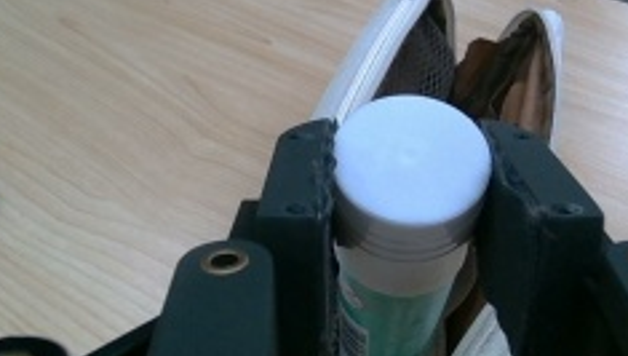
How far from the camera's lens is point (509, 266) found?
0.082 m

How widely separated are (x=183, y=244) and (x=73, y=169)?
0.084 metres

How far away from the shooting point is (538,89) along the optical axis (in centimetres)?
21.3

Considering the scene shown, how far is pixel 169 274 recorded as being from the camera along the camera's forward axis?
285 mm

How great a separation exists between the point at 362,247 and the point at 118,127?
0.285 m

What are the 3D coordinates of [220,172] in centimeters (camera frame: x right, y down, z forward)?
(-5.1, -0.3, 32.3)

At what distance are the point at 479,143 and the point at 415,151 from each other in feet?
0.036

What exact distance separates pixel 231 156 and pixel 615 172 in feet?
0.709

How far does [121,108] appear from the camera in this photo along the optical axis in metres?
0.358

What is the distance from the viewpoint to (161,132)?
0.344 metres

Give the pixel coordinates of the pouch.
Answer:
(420, 36)

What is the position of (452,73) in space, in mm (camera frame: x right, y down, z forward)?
(70, -52, 284)

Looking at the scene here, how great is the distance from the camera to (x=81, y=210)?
311 mm

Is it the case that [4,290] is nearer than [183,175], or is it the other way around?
[4,290]

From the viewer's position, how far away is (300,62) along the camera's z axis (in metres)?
0.380

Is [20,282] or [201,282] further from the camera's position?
[20,282]

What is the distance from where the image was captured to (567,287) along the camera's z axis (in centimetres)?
7.5

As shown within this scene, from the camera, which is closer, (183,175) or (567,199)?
(567,199)
